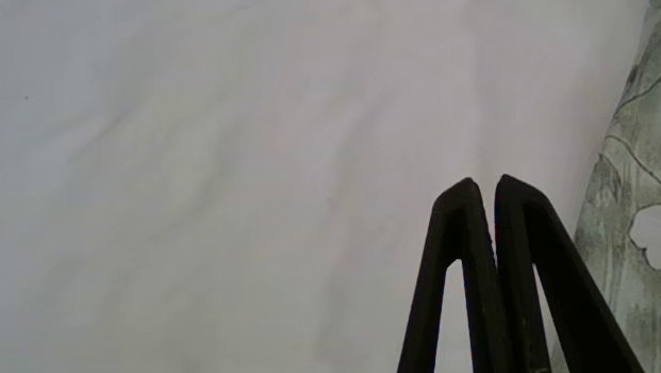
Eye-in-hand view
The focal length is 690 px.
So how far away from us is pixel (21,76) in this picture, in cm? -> 40 cm
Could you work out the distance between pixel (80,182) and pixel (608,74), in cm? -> 27 cm
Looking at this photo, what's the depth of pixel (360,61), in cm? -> 37 cm
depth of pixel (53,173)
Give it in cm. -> 36 cm
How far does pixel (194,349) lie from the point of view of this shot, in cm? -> 30 cm
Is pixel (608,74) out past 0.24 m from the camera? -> yes
